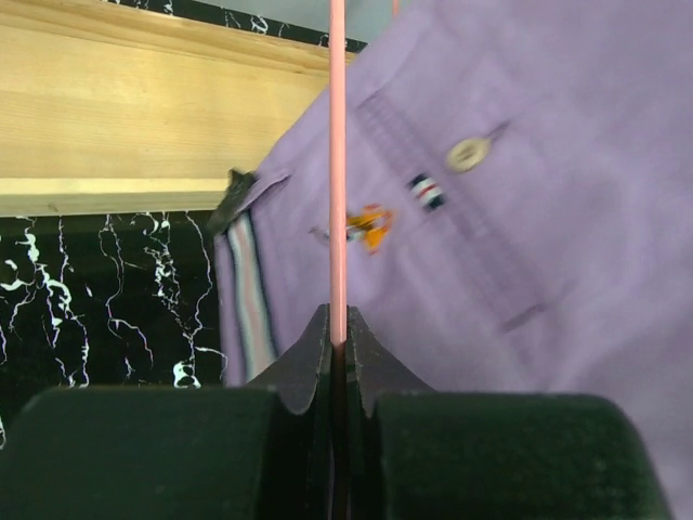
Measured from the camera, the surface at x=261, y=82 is 60.7 cm away.
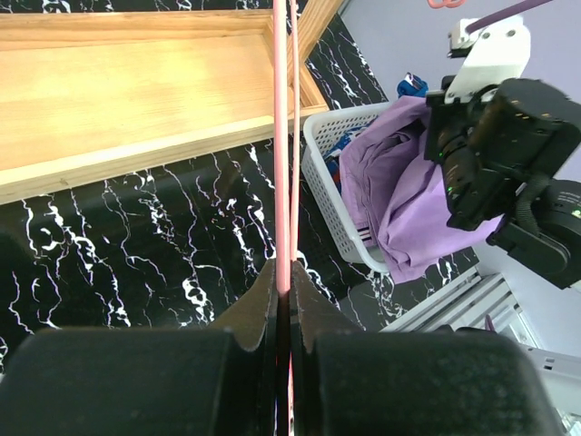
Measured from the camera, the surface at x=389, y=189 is 51.0 cm away.
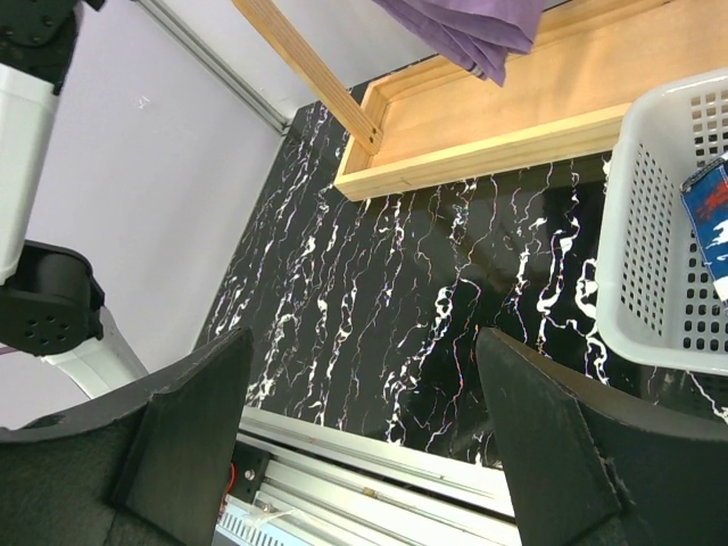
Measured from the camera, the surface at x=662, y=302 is 39.7 cm away.
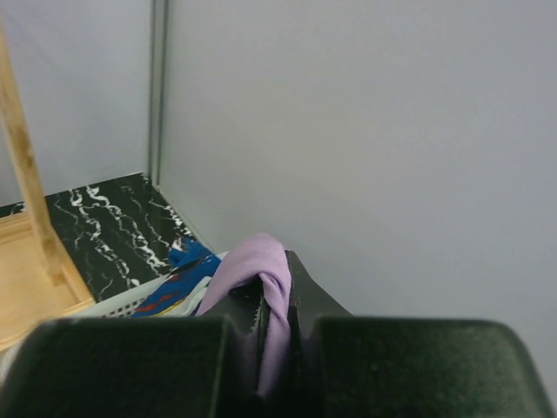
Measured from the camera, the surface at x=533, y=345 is 34.4 cm away.
